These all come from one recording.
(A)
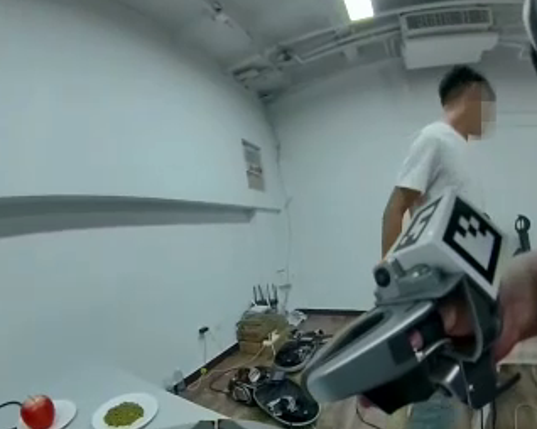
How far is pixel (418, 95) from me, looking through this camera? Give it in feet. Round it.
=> 10 ft.
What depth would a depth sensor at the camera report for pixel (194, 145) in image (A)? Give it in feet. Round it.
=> 7 ft.
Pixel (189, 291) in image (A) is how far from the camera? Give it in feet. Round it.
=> 6 ft.
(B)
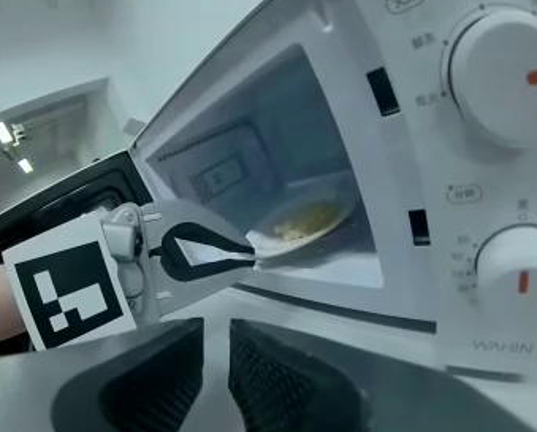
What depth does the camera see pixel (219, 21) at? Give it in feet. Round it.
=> 4 ft.
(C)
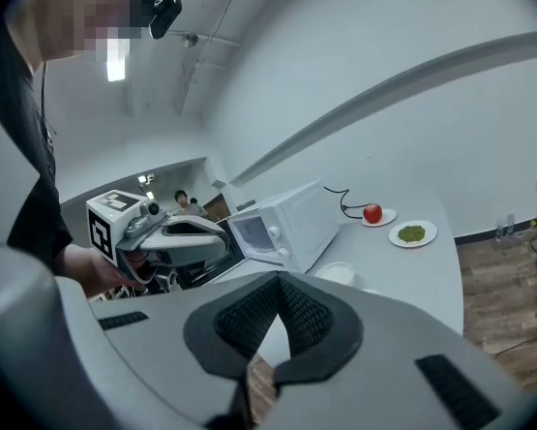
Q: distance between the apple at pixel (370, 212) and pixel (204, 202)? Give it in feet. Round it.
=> 16 ft.
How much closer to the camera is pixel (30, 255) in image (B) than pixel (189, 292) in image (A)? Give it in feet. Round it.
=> 6 ft.
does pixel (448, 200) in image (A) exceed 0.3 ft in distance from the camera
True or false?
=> True.
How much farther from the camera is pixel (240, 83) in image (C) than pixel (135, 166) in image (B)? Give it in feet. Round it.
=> 4 ft.
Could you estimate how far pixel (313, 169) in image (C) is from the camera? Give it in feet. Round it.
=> 5 ft.
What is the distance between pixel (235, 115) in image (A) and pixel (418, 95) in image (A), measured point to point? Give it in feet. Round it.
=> 7 ft.
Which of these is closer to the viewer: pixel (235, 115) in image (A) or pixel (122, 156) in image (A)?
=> Pixel (122, 156) in image (A).
